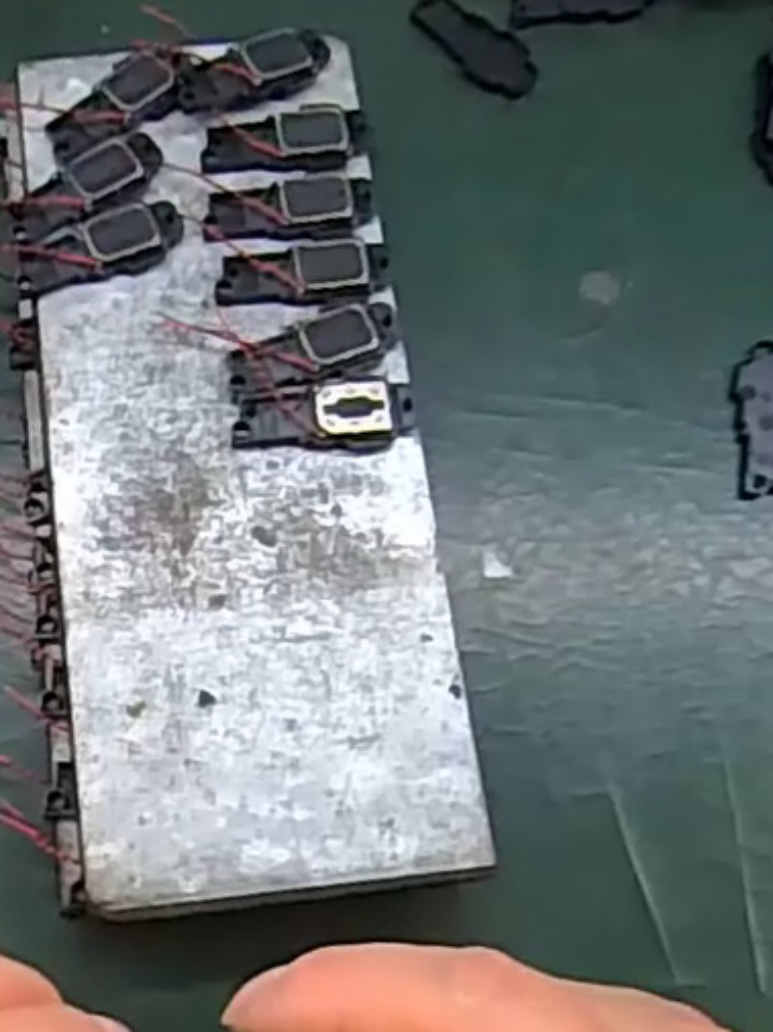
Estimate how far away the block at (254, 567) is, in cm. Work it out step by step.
Edges: (145, 119), (287, 901)
Real size: about 17.8 cm
Size in pixels = sqrt((287 - 145)^2 + (901 - 119)^2) = 795 px
Focal length: about 1210 px
Distance = focal length * real size / size in pixels = 1210 * 17.8 / 795 = 27.1 cm
